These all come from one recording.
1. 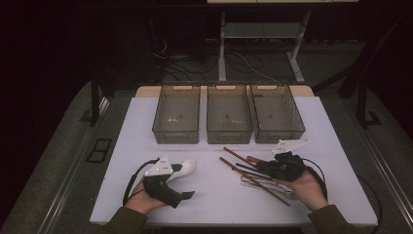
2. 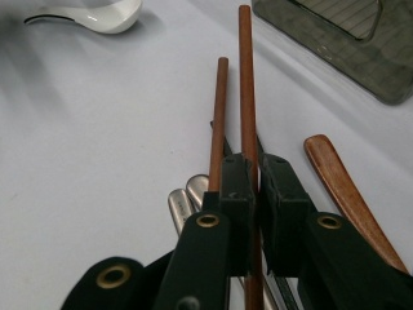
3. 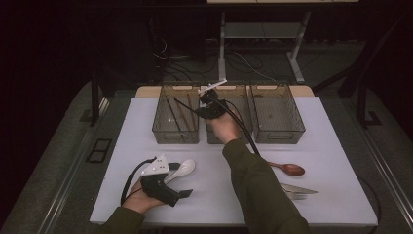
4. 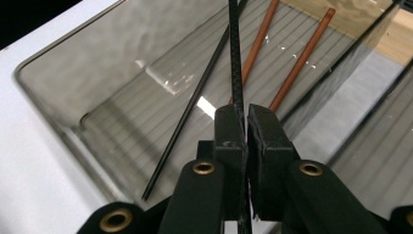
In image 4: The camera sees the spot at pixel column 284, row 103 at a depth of 23cm.
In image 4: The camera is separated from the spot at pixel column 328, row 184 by 6cm.
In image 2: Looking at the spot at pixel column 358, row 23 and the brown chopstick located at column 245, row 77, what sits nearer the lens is the brown chopstick located at column 245, row 77.
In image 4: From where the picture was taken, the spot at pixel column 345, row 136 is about 21cm away.
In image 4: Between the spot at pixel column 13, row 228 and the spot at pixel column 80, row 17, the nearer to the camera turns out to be the spot at pixel column 13, row 228.
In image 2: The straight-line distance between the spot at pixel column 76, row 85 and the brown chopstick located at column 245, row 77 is 17cm.
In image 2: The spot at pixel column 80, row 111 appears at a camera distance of 22cm.
